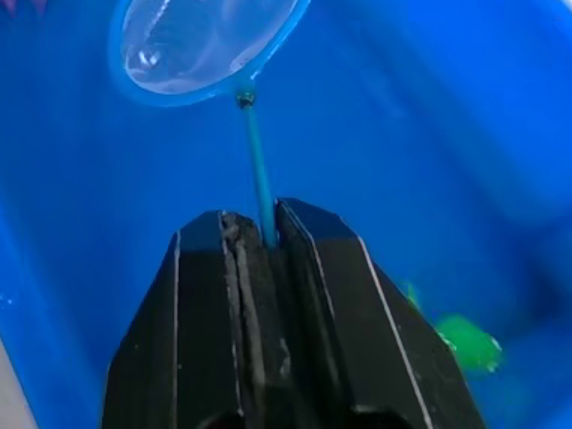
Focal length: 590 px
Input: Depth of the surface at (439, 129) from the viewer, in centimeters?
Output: 25.2
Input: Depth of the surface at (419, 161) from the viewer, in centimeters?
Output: 24.5
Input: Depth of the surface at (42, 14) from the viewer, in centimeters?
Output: 21.3
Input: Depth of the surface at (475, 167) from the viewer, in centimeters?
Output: 24.6
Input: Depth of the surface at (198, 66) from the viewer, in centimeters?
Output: 18.2
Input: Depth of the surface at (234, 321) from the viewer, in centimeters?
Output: 6.5
